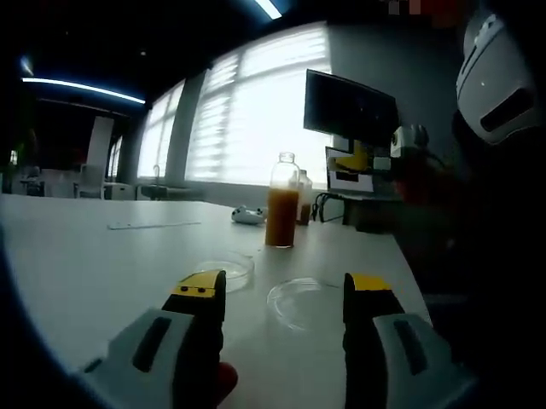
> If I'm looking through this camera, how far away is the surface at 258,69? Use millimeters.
1613 mm
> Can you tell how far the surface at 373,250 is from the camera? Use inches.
16 in
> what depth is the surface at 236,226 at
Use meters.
0.57 m
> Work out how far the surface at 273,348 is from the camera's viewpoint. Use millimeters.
112 mm
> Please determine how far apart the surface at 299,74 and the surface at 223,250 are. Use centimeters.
166 cm
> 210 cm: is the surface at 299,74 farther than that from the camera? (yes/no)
No
